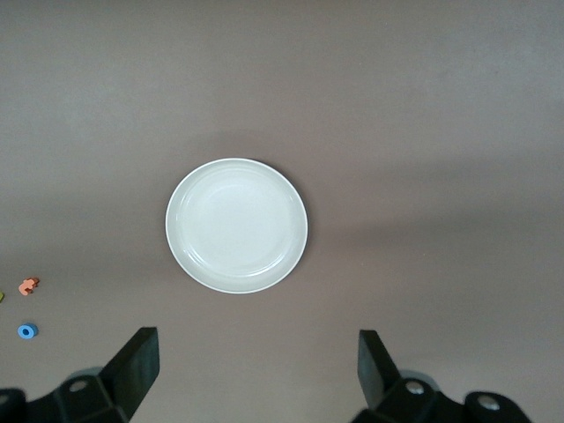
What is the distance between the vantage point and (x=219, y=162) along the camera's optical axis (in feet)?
1.503

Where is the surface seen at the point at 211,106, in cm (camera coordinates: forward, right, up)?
(46.0, -9.9, 14.4)

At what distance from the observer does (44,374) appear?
573 mm

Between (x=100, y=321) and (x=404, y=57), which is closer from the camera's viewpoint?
(x=404, y=57)

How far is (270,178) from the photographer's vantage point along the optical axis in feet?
1.544

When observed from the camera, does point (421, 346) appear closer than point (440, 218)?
No

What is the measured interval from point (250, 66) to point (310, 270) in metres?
0.300

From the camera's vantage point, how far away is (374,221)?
1.632 feet

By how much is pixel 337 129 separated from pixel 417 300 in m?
0.292

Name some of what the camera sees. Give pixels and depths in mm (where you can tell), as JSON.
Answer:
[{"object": "tiny blue ring letter", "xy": [27, 331]}, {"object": "small orange letter", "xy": [29, 284], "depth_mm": 520}, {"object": "brown bench", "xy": [441, 133], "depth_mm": 465}]

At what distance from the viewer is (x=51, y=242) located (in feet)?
1.680

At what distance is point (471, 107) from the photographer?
17.97 inches

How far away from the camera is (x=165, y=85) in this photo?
0.454 m

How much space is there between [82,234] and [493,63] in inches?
24.56

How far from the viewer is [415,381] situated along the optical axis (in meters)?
0.107

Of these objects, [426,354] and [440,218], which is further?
[426,354]

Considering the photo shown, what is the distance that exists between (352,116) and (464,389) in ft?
1.604

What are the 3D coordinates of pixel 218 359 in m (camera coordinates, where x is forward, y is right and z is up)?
(0.560, -0.109, -0.241)
